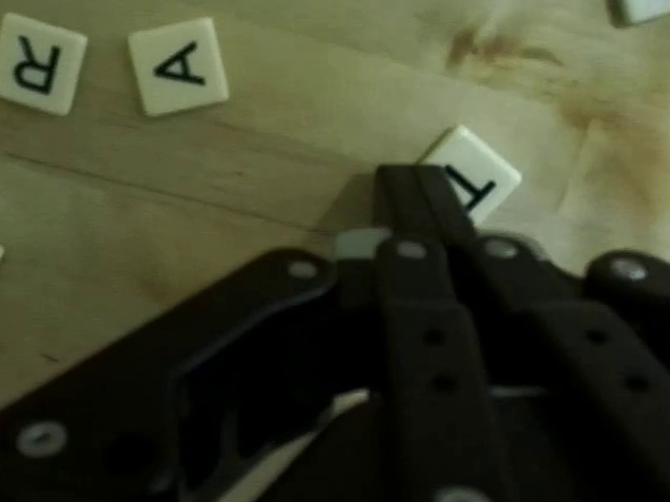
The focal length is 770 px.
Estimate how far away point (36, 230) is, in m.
0.182
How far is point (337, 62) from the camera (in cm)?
17.0
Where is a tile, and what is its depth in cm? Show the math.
Location: (178, 66)
Edges: (134, 77), (221, 58)
Apparent size = sqrt((221 - 134)^2 + (77 - 58)^2) = 89 px
Physical size ≈ 2.0 cm
Depth = focal length * physical size / apparent size = 770 * 2.0 / 89 = 17.3 cm
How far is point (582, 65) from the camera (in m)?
0.167
